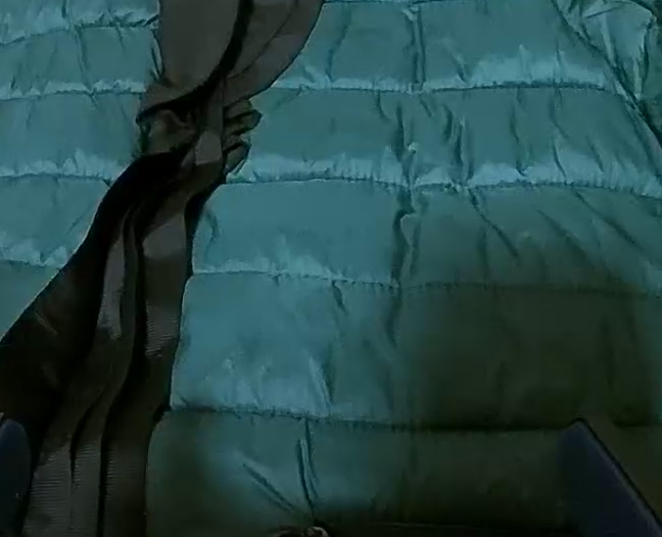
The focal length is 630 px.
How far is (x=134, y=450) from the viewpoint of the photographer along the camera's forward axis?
162 millimetres

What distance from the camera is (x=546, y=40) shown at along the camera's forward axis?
24.7 cm

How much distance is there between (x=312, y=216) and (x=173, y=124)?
7.6 cm

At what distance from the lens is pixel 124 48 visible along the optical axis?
28.4cm

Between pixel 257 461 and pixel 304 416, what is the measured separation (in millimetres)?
18

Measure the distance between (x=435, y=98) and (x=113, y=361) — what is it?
160 mm

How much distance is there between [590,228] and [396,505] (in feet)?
0.377

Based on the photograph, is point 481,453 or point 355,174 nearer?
point 481,453

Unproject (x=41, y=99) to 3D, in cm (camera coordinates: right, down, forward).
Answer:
(-14.0, -8.1, 27.4)

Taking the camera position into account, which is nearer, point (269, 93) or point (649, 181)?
point (649, 181)

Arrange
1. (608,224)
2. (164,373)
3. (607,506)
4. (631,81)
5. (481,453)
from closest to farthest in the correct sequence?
(607,506), (481,453), (164,373), (608,224), (631,81)

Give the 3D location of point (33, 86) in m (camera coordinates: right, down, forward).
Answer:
(-0.148, -0.091, 0.280)

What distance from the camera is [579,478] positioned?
102 millimetres

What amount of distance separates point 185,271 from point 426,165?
96mm

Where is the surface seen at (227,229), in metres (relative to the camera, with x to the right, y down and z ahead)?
(-0.035, -0.013, 0.212)

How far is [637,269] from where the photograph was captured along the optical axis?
0.190 m

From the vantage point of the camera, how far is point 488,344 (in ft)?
0.579

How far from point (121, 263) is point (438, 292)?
0.340ft

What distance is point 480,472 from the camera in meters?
0.153

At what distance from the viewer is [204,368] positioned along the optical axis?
17.8 cm

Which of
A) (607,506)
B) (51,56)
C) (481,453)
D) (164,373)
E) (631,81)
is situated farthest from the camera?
(51,56)

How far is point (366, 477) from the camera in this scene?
15.5 centimetres

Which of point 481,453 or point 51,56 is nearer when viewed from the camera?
point 481,453
